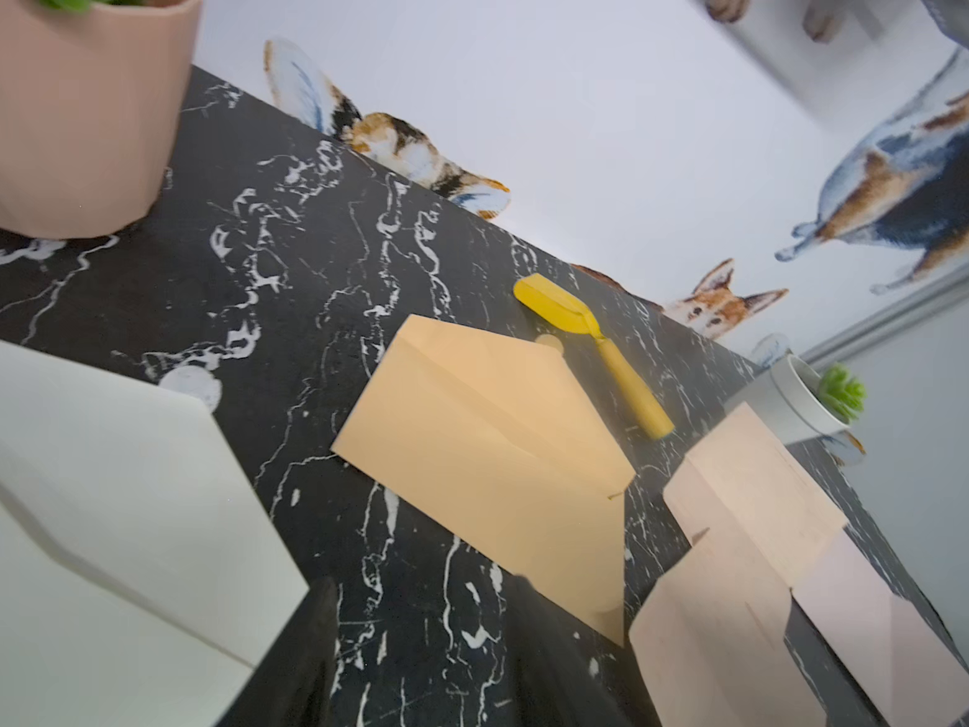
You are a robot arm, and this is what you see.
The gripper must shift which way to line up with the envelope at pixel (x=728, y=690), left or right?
Right.
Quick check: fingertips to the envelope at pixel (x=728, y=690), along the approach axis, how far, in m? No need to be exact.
Approximately 0.10 m.
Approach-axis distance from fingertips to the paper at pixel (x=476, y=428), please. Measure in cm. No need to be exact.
Approximately 19 cm.
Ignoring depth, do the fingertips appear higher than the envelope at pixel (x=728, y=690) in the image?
Yes.
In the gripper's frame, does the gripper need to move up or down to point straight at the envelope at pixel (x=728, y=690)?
Down.
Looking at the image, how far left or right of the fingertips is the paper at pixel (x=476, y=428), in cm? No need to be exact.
4 cm to the right.
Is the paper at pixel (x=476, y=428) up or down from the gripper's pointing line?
Down.
